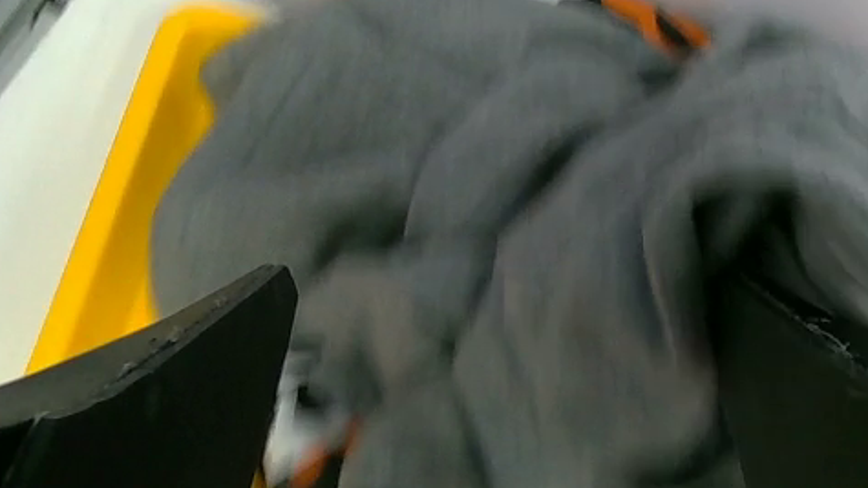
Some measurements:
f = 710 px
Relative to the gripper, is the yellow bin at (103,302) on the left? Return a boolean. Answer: true
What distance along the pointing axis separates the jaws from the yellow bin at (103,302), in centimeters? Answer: roughly 7.6 centimeters
